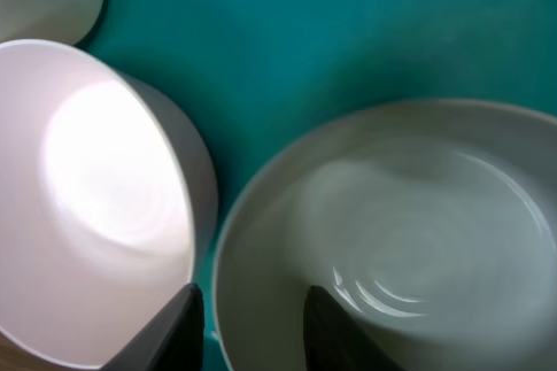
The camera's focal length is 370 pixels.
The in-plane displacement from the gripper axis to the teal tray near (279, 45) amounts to 10 mm to the right and 55 mm up.
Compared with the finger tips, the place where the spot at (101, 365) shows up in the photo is lower.
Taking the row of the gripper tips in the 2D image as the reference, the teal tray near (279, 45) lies above it.
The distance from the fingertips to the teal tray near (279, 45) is 96 mm.
